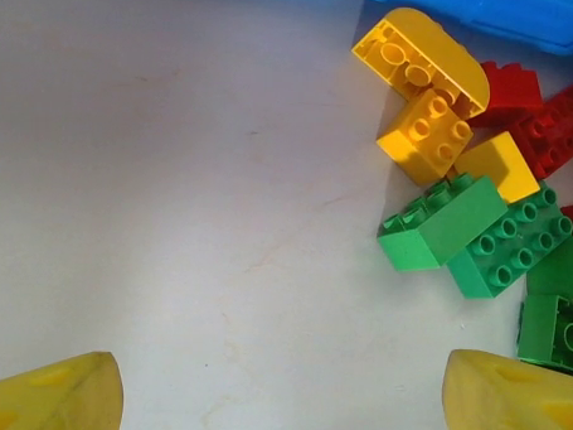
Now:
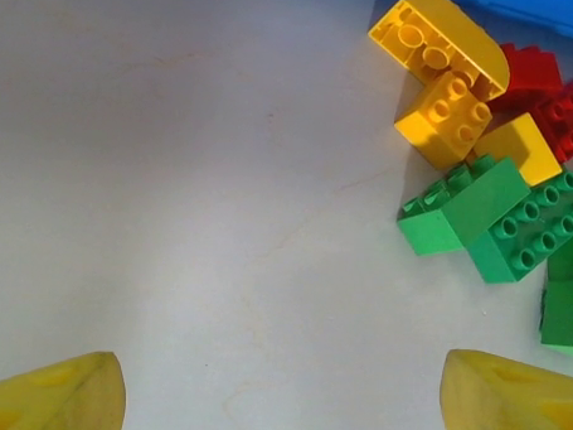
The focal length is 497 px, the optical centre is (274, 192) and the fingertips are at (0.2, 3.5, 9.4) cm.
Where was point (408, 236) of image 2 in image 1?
[388, 253]
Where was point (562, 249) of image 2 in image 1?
[539, 265]
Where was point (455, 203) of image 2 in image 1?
[433, 221]
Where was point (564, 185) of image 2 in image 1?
[543, 202]
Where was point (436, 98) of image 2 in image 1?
[417, 117]
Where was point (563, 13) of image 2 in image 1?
[546, 31]
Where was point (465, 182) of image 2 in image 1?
[443, 200]
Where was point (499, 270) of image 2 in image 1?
[476, 286]
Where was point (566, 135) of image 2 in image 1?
[545, 152]
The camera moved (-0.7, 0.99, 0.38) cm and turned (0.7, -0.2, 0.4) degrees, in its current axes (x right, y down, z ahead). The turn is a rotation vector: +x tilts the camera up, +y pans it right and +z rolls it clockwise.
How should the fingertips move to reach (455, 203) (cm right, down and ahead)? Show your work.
In image 1: (433, 221)
Lens distortion: small
Corrected for the turn = (433, 221) rotated by (-0.7, 0.2, -0.4) degrees = (435, 226)
Parallax in y = 226 - 203 = 23 px
Pixels from centre = 226 - 192 = 34 px
Depth = (focal length · move down - pixels from centre · move ahead) / parallax = (497 · 0.99 - 34 · 0.38) / 23 = (492.03 - 12.92) / 23 = 479.11 / 23 = 20.8 cm
Right of the camera = (x - centre x) · depth / focal length = (455 - 274) · 20.8 / 497 = 7.6 cm
Down from the camera = (y - centre y) · depth / focal length = (203 - 192) · 20.8 / 497 = 0.5 cm
Offset = (right, down, depth) - fingertips = (7.6, 0.5, 20.8) - (0.2, 3.5, 9.4) = (7.4, -3.0, 11.4) cm
Between the fingers? no
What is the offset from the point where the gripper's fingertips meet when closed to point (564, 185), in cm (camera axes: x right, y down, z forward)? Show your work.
In image 1: (543, 202)
Lens distortion: small
Corrected for the turn = (543, 202) rotated by (-0.7, 0.2, -0.4) degrees = (545, 206)
Parallax in y = 206 - 185 = 21 px
Pixels from centre = 206 - 192 = 14 px
Depth = (focal length · move down - pixels from centre · move ahead) / parallax = (497 · 0.99 - 14 · 0.38) / 21 = (492.03 - 5.32) / 21 = 486.71 / 21 = 23.2 cm
Right of the camera ≈ 13.7 cm
Down from the camera ≈ -0.3 cm
Offset = (right, down, depth) - fingertips = (13.7, -0.3, 23.2) - (0.2, 3.5, 9.4) = (13.5, -3.8, 13.8) cm
Between the fingers? no
